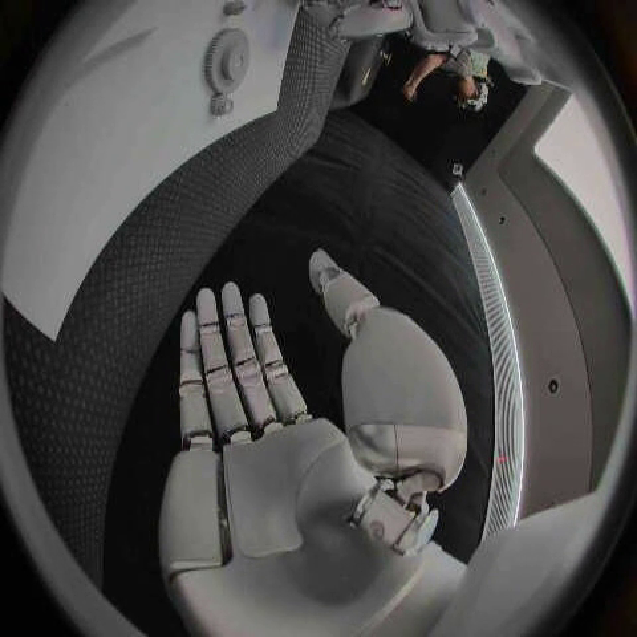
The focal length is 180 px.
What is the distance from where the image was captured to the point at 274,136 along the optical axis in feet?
0.892

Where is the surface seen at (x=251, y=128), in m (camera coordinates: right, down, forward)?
(-0.092, -0.225, 0.199)

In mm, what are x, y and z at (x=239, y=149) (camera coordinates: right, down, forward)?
(-108, -195, 202)

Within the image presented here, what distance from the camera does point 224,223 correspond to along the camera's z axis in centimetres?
26.6

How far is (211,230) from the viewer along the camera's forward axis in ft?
0.775

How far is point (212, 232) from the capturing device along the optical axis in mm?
243

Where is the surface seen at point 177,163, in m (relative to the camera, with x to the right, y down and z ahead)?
(-0.134, -0.120, 0.119)

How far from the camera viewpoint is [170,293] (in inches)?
7.63

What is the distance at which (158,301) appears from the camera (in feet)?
0.570

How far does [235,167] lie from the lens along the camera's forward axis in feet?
0.715

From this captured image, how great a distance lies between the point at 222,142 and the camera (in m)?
0.163

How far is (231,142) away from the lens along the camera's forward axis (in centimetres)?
17.9
